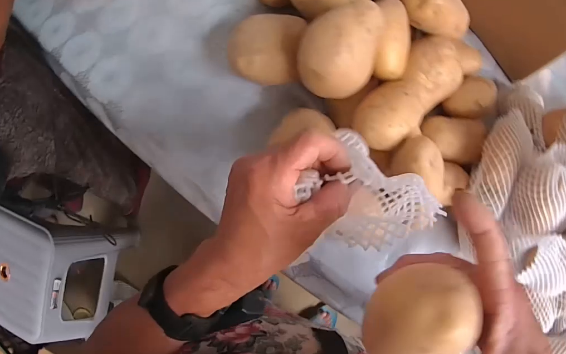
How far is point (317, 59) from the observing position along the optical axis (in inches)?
13.27

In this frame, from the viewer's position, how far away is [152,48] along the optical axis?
446 mm

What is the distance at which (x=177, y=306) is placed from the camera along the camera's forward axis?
22.5 centimetres

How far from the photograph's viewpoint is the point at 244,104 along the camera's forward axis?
446 millimetres

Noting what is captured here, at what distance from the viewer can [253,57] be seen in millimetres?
390

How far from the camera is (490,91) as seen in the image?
0.413m

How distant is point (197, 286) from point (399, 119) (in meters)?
0.252

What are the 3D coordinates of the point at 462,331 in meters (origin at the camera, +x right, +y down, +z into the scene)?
(0.080, 0.070, 0.128)

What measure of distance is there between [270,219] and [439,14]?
33.7 cm

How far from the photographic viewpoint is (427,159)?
1.073ft

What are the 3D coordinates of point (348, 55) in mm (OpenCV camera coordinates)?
(64, -124, 328)

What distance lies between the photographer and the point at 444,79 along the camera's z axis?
0.391 m

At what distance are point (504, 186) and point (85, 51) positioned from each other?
2.014 ft

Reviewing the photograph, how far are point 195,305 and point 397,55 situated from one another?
0.343 meters

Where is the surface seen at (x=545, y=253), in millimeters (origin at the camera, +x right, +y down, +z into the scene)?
(292, 84, 294)

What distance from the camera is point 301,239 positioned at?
0.216 metres

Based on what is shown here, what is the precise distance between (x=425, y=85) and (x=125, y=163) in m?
0.773

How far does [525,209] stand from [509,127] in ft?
0.360
